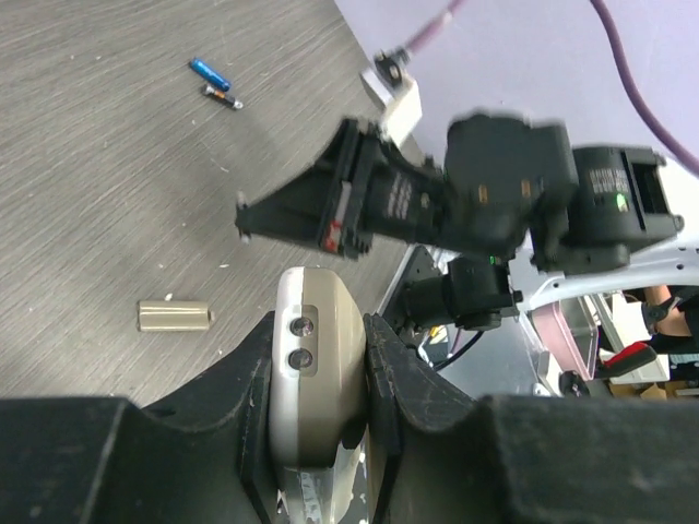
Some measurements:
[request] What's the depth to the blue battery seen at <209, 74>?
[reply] Estimated at 17.8 in.
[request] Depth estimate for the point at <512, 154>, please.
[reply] The point at <512, 154> sits about 10.1 in away.
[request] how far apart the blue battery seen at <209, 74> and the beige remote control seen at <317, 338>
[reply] That's roughly 16.6 in.
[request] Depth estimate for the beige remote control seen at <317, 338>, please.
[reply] 4.0 in, roughly.
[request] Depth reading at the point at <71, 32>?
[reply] It's about 14.2 in away.
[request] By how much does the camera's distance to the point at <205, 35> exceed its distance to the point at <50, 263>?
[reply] The point at <205, 35> is farther by 6.4 in.
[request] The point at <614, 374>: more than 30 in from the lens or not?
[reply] Yes.
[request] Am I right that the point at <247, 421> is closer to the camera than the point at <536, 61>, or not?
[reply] Yes.
